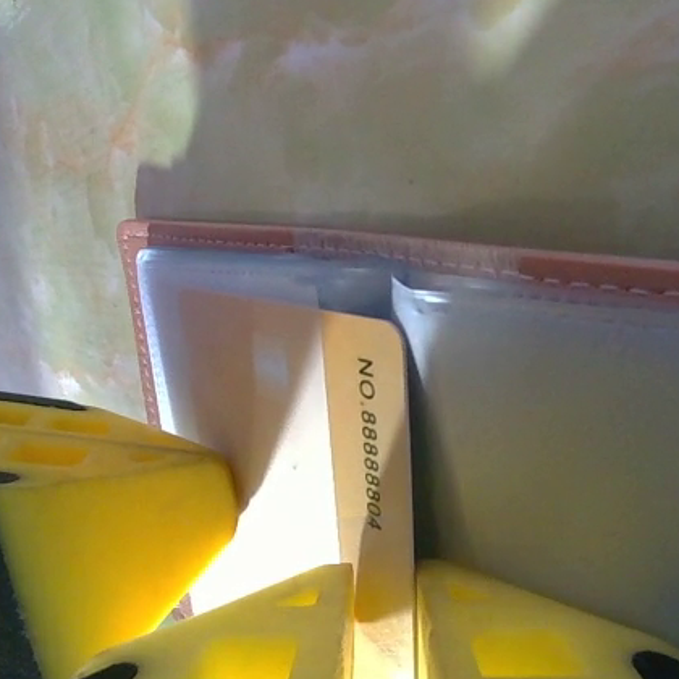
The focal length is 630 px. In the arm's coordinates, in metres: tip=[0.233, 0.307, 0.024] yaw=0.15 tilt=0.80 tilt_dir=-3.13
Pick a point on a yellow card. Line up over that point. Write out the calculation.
Yellow card: at (335, 425)
Spot straight below the gripper: (385, 590)
Gap right in the image: about -0.011 m
Gap up in the image: about 0.024 m
Image right, in the arm's axes = (cos(yaw), sin(yaw)) = (cos(0.15), sin(0.15)) = (0.989, 0.149)
Image up, in the arm's axes = (-sin(yaw), cos(yaw)) = (-0.149, 0.989)
Move = gap right * image right + gap up * image up = -0.011 * (0.989, 0.149) + 0.024 * (-0.149, 0.989) = (-0.014, 0.022) m
New position = tip + move = (0.233, 0.307) + (-0.014, 0.022) = (0.219, 0.329) m
Length of the move = sqrt((-0.014)^2 + 0.022^2) = 0.026 m
Lined up before the move (within 0.02 m)? 0.026 >= 0.02, so no
